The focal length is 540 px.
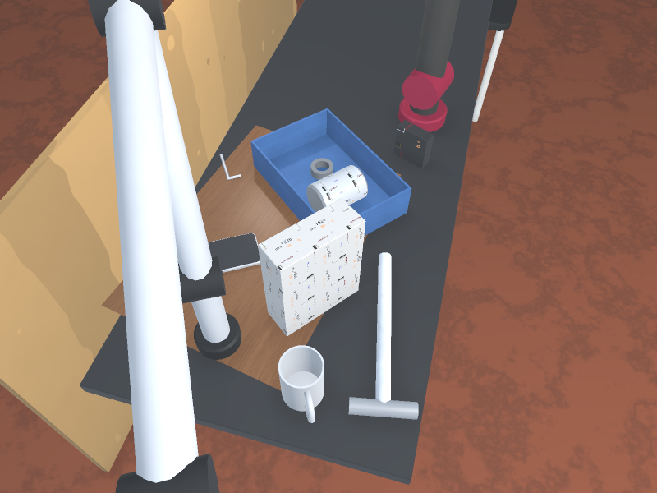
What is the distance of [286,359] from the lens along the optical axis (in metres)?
0.848

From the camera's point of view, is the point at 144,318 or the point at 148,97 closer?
the point at 144,318

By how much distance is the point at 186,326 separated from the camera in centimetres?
96.5

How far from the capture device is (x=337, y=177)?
1.088 metres

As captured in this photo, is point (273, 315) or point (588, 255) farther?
point (588, 255)

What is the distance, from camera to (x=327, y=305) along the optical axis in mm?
973

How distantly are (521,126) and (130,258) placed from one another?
2.232 meters

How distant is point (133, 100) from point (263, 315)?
0.558 meters

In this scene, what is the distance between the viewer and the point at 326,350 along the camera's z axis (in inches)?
37.04

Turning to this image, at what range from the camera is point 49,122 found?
7.637 feet

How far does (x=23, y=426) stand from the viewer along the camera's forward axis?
60.45 inches

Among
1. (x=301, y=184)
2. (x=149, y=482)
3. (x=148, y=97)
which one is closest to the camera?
(x=149, y=482)

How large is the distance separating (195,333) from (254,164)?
44.4 cm

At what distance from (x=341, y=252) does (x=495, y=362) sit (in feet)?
3.312

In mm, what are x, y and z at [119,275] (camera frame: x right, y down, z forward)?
(-502, 70, 1289)

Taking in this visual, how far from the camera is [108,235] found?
1205 millimetres

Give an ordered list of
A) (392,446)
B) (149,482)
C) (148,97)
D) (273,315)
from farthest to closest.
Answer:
(273,315)
(392,446)
(148,97)
(149,482)

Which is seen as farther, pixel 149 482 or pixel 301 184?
pixel 301 184

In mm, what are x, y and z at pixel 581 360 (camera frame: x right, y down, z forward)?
(792, 357, 1684)

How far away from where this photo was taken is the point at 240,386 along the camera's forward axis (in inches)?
35.37

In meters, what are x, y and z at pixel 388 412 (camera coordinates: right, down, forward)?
(0.096, 0.264, 0.853)

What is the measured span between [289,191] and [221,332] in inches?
13.38

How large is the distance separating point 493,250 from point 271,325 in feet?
3.960
